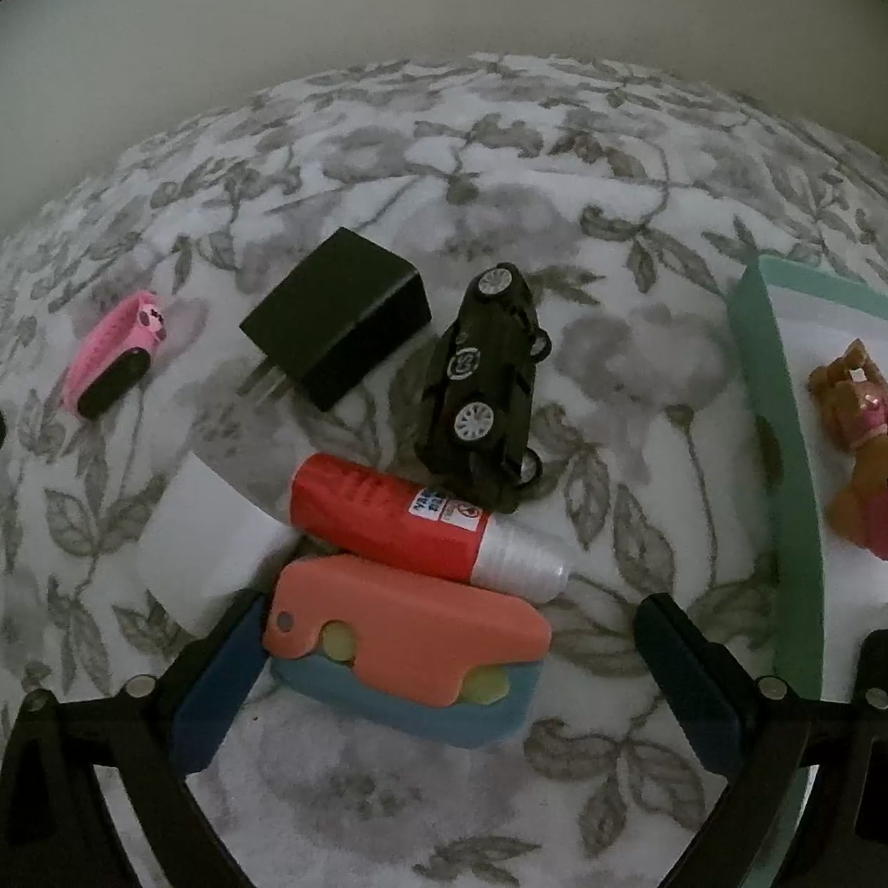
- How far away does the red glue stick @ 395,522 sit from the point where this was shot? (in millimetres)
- 107 millimetres
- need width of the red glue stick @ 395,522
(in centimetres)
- 2.1 centimetres
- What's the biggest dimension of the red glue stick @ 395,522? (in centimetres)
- 7.6 centimetres
